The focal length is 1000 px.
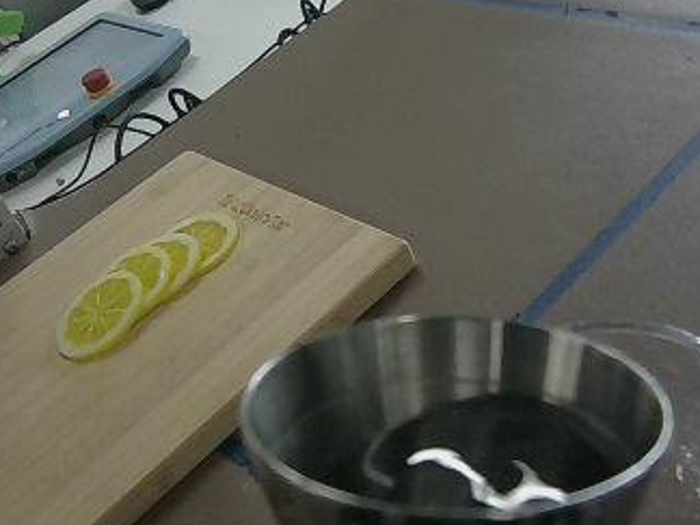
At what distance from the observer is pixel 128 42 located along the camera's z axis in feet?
3.86

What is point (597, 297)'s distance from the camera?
0.49 metres

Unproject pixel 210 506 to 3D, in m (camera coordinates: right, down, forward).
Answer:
(-0.065, 0.113, 0.476)

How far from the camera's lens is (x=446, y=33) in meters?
0.76

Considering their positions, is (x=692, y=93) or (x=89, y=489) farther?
(x=692, y=93)

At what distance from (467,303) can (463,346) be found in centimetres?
30.2

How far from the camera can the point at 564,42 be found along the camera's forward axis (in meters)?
0.68

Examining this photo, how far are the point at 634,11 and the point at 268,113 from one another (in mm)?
276

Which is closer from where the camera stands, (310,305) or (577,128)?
(310,305)

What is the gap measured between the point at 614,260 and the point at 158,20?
936 millimetres

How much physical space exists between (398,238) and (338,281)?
41 mm

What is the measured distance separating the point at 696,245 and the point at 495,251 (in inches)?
4.12

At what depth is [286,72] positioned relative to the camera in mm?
801

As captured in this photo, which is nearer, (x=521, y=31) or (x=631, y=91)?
(x=631, y=91)

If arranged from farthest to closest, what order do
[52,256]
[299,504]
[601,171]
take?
[52,256] → [601,171] → [299,504]

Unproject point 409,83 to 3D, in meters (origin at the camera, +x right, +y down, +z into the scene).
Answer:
(0.043, -0.129, 0.717)

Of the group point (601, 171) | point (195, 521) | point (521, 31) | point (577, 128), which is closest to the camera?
point (195, 521)

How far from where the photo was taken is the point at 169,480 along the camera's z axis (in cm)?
48.9

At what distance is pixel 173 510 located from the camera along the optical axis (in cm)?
48.2

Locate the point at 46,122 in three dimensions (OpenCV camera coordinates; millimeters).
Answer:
(-328, -152, 1086)

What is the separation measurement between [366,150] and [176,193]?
0.13 metres

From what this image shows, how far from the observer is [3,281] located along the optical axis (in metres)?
0.69

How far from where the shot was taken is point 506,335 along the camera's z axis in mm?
217
